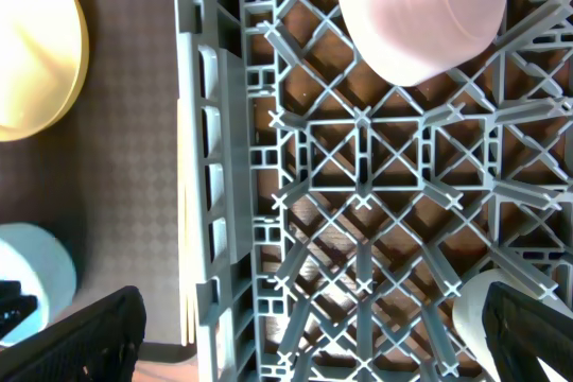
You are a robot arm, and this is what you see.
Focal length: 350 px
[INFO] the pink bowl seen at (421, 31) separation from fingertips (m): 0.158
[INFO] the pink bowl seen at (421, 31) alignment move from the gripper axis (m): 0.060 right, 0.072 up
